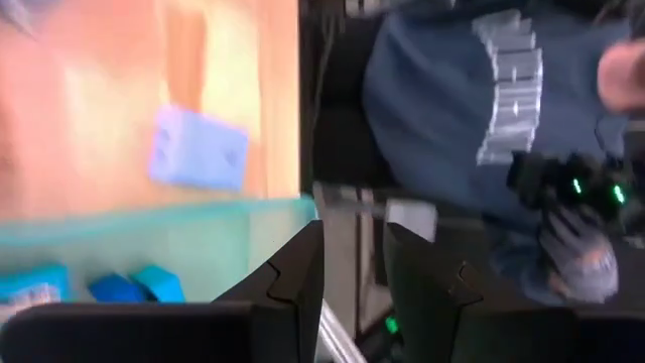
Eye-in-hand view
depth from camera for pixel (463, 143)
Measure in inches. 23.0 in
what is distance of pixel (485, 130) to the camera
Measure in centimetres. 55.2 cm
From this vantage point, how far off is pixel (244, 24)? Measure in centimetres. 26.5 cm
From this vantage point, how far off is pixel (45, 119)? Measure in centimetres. 16.9 cm
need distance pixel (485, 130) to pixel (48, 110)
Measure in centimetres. 56.8 cm
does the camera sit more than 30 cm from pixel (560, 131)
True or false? true
